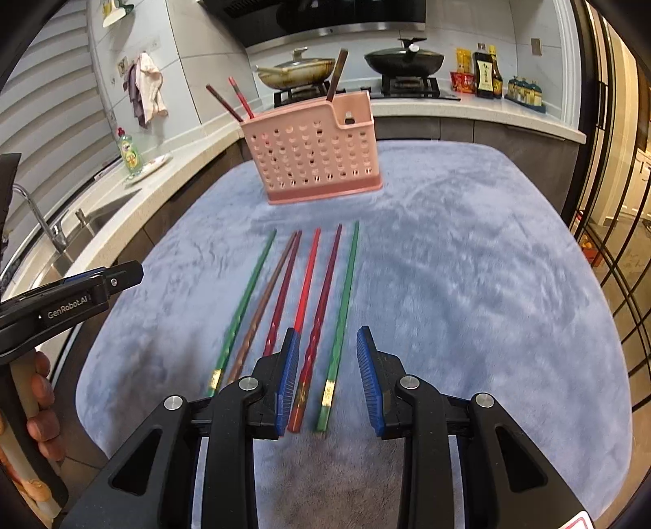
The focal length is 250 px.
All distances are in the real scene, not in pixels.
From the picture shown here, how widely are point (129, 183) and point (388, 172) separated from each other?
2.458ft

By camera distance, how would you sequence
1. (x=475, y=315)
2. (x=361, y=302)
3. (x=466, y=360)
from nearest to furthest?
1. (x=466, y=360)
2. (x=475, y=315)
3. (x=361, y=302)

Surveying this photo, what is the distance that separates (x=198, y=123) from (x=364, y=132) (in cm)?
76.7

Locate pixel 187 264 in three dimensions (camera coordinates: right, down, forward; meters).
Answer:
(-0.205, -0.013, 0.331)

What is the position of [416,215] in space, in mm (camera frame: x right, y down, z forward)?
(112, -73, 298)

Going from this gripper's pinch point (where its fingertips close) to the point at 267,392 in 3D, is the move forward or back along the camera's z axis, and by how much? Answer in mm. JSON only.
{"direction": "back", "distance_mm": 54}

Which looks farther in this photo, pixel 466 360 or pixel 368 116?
pixel 368 116

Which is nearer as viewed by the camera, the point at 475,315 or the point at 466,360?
the point at 466,360

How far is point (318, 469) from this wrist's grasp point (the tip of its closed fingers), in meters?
0.098

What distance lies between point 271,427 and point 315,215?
30.6 centimetres

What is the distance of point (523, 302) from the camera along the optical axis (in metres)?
0.182

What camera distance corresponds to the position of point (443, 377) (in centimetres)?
16.2

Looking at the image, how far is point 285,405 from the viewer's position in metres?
0.074

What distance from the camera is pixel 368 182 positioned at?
356mm

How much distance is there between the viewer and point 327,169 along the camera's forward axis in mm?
344

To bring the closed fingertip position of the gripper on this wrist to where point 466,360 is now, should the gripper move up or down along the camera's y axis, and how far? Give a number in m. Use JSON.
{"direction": "down", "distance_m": 0.030}

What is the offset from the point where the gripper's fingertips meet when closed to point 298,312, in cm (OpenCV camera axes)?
(-2.8, -0.1, 10.0)

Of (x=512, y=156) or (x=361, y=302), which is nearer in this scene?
(x=361, y=302)

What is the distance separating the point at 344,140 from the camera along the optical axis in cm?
30.8

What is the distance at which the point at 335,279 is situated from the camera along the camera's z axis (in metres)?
0.253

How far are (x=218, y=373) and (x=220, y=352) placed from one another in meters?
0.026

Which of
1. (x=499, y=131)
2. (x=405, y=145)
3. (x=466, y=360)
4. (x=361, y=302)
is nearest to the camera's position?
(x=466, y=360)

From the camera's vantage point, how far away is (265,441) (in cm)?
15.4

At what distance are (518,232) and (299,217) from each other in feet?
0.969

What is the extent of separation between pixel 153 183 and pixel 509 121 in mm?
1060

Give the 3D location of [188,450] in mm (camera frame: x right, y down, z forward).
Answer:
(-41, 53, 53)

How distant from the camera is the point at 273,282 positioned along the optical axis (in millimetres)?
265
